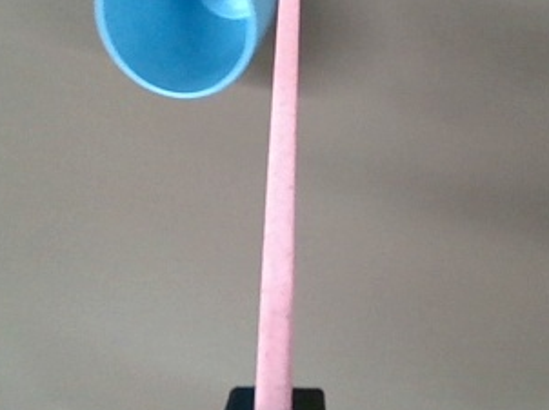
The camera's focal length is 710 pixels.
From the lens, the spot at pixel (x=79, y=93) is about 19.3 in away.
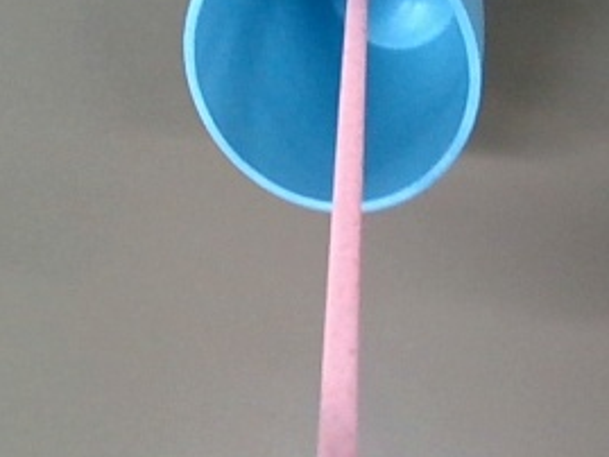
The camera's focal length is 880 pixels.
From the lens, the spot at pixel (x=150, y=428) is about 18.3 in away.
